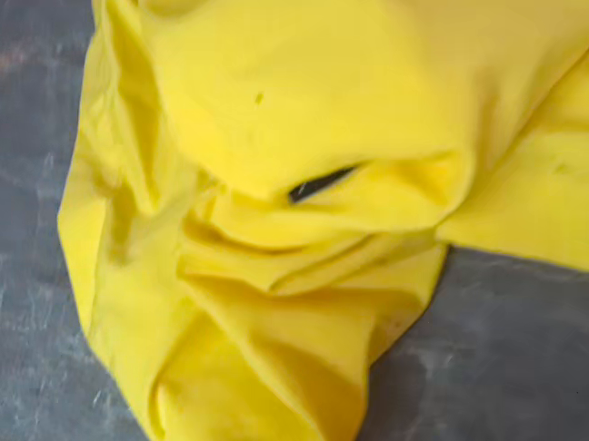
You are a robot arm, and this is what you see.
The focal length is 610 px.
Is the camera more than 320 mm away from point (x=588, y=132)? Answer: No.
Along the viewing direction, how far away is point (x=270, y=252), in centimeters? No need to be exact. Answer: It's about 19 cm away.
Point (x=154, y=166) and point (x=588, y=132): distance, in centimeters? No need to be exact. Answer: That's roughly 14 cm.
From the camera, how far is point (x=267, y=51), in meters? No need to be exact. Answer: Roughly 0.17 m.
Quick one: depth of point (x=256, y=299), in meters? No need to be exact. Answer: Close to 0.18 m.
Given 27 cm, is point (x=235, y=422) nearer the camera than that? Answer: Yes.
